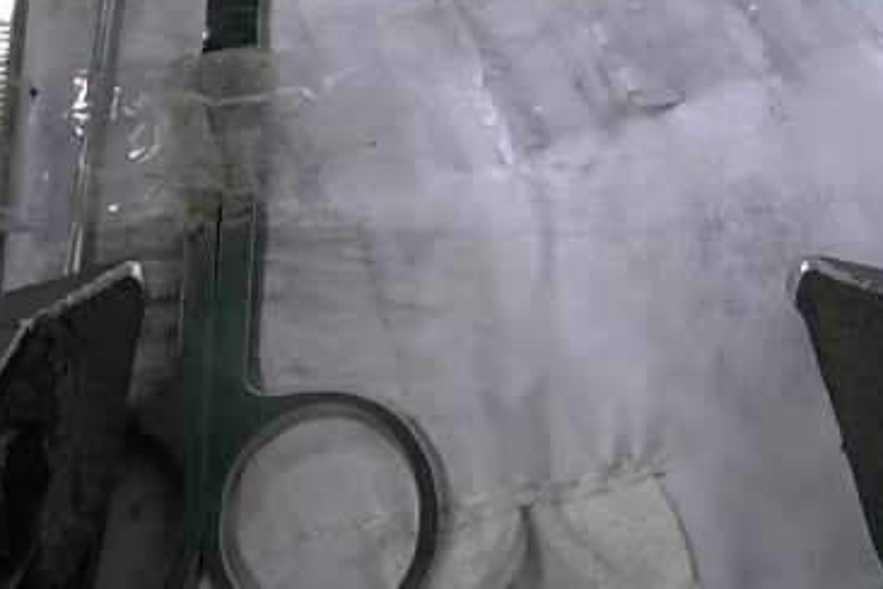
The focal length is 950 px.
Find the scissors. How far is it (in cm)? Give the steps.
Position in the image: (213, 421)
Edges: (141, 428), (441, 504)
Size in pixels = sqrt((441 - 141)**2 + (504 - 428)**2) = 309 px
Physical size ~ 3.3 cm
Depth = focal length * physical size / size in pixels = 950 * 3.3 / 309 = 10.1 cm
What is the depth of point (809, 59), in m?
0.130
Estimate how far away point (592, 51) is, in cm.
13.4
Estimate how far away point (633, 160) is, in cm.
12.2
